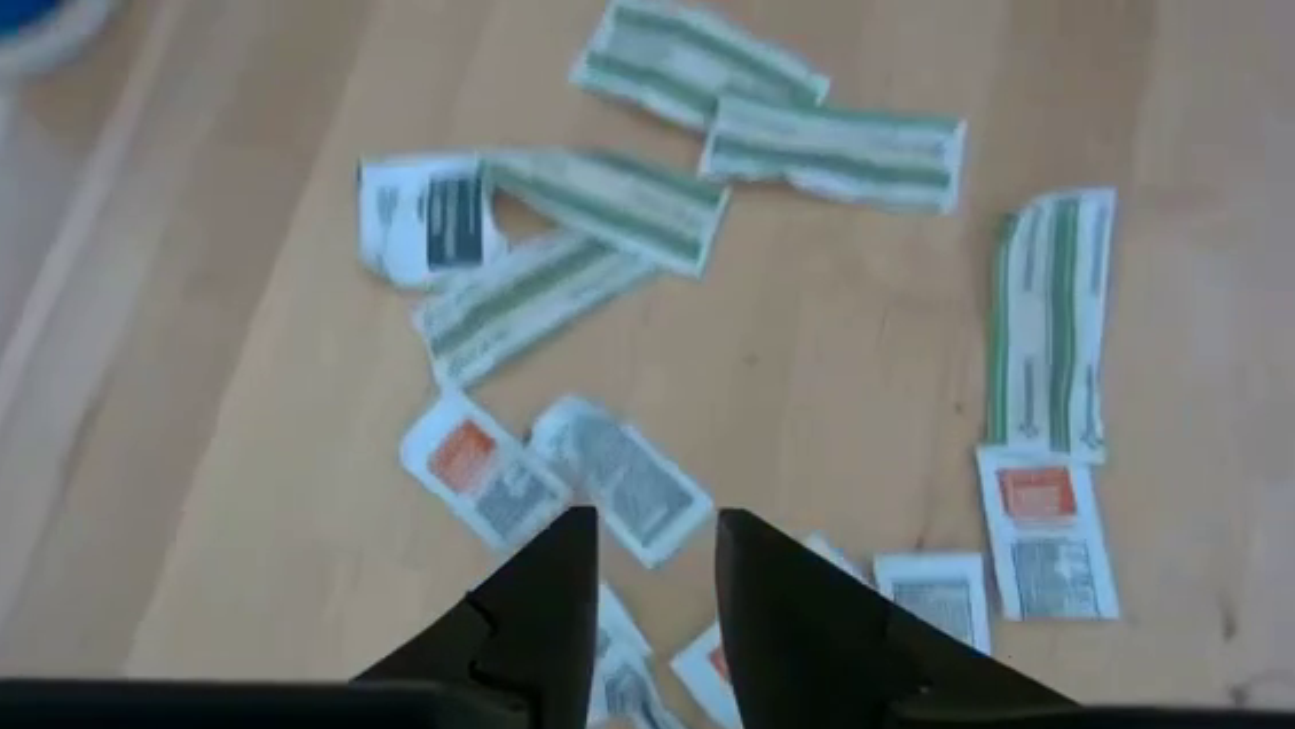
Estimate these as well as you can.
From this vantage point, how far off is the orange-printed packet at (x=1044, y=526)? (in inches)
Roughly 8.7 in.
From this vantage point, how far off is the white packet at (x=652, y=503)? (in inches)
Roughly 9.3 in.
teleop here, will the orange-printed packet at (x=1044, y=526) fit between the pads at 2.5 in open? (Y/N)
Y
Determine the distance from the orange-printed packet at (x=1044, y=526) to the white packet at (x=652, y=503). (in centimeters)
About 11.7 cm, straight-line.
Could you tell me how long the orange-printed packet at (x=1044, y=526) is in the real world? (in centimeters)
Around 4.7 cm long.
